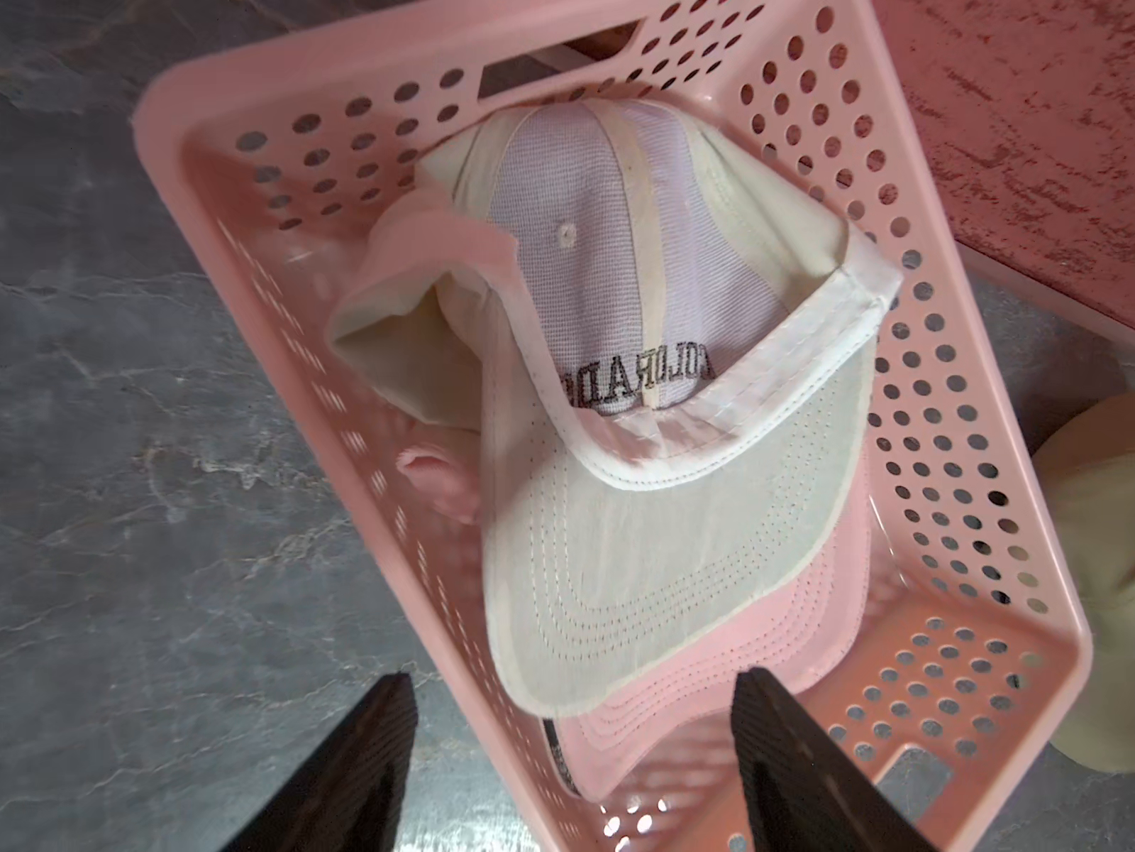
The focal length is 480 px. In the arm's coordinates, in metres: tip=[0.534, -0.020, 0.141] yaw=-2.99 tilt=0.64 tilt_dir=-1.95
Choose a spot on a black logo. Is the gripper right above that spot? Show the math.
Black logo: pixel (591, 392)
Where the gripper would land: (524, 630)
Gap right in the picture ≈ 0.031 m
Gap up in the picture ≈ 0.066 m
Picture right, in the arm's axes = (cos(yaw), sin(yaw)) = (cos(-2.99), sin(-2.99)) = (-0.989, -0.151)
Picture up, in the arm's axes = (-sin(yaw), cos(yaw)) = (0.151, -0.989)
Move = gap right × picture right + gap up × picture up = 0.031 × (-0.989, -0.151) + 0.066 × (0.151, -0.989) = (-0.021, -0.070) m
Goal = tip + move = (0.534, -0.020) + (-0.021, -0.070) = (0.513, -0.090) m
Length of the move = √((-0.021)² + (-0.070)²) = 0.073 m
Lined up (within 0.02 m)? 0.073 ≥ 0.02, so no
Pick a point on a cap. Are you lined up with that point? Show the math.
Cap: pixel (605, 273)
Where the gripper would land: (524, 630)
Gap right in the picture ≈ 0.035 m
Gap up in the picture ≈ 0.106 m
Picture right, in the arm's axes = (cos(yaw), sin(yaw)) = (cos(-2.99), sin(-2.99)) = (-0.989, -0.151)
Picture up, in the arm's axes = (-sin(yaw), cos(yaw)) = (0.151, -0.989)
Move = gap right × picture right + gap up × picture up = 0.035 × (-0.989, -0.151) + 0.106 × (0.151, -0.989) = (-0.019, -0.110) m
Goal = tip + move = (0.534, -0.020) + (-0.019, -0.110) = (0.515, -0.130) m
Length of the move = √((-0.019)² + (-0.110)²) = 0.112 m
Lined up (within 0.02 m)? 0.112 ≥ 0.02, so no
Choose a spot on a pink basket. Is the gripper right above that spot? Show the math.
Pink basket: pixel (284, 131)
Where the gripper would land: (524, 630)
Gap right in the picture ≈ -0.065 m
Gap up in the picture ≈ 0.127 m
Picture right, in the arm's axes = (cos(yaw), sin(yaw)) = (cos(-2.99), sin(-2.99)) = (-0.989, -0.151)
Picture up, in the arm's axes = (-sin(yaw), cos(yaw)) = (0.151, -0.989)
Move = gap right × picture right + gap up × picture up = -0.065 × (-0.989, -0.151) + 0.127 × (0.151, -0.989) = (0.083, -0.116) m
Goal = tip + move = (0.534, -0.020) + (0.083, -0.116) = (0.617, -0.136) m
Length of the move = √(0.083² + (-0.116)²) = 0.143 m
Lined up (within 0.02 m)? 0.143 ≥ 0.02, so no
